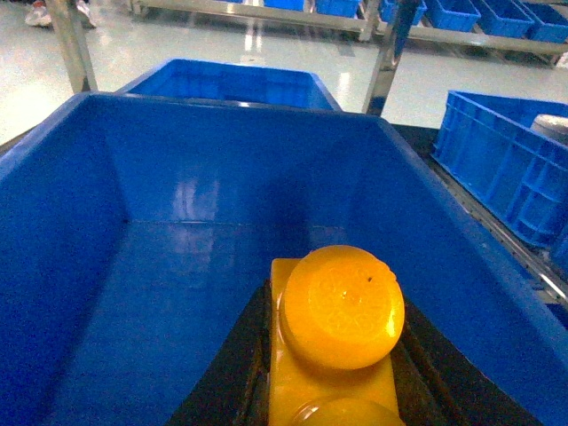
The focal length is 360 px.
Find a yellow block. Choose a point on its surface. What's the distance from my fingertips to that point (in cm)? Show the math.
Where the fingertips would meet: pixel (323, 301), depth ≈ 10.0 cm
Yellow block: pixel (336, 311), depth ≈ 7.0 cm
Forward = object depth − fingertip depth = 7.0 − 10.0 = -3.0 cm
Right of the fingertips ≈ 0.0 cm
Down from the fingertips ≈ -0.5 cm
Total distance = √(forward² + right² + down²) = √((-3.0)² + 0.0² + (-0.5)²) = 3.0 cm
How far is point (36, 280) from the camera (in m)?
0.281
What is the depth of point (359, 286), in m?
0.072
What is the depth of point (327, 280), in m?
0.074
